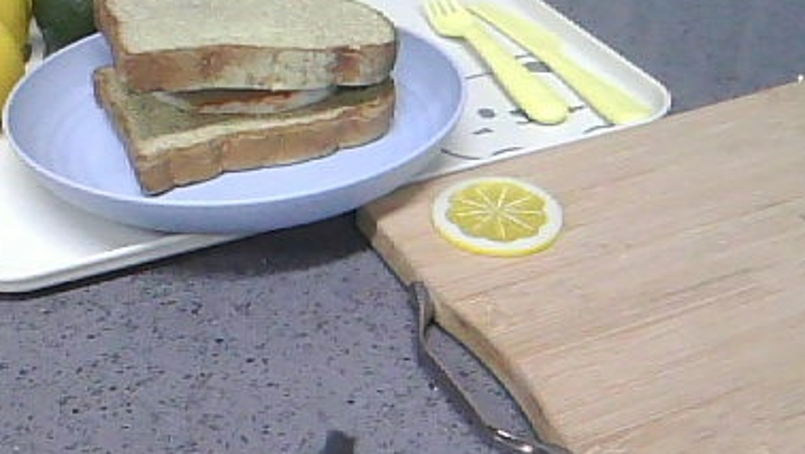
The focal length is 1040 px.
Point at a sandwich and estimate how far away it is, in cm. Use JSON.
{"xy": [226, 79], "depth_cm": 47.1}
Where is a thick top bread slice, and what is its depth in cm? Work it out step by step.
Pixel: (216, 37)
Edge pixels: (109, 41), (397, 41)
Size in the image = 397 − 109 = 288 px
Real size ≈ 13.4 cm
Depth = focal length × real size / size in the image = 1040 × 13.4 / 288 = 48.4 cm
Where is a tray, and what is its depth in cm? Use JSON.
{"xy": [7, 235], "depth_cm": 48.3}
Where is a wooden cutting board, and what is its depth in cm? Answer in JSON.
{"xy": [746, 335], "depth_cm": 40.4}
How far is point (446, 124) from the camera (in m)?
0.467
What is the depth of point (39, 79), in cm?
53.7
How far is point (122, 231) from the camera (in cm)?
48.5
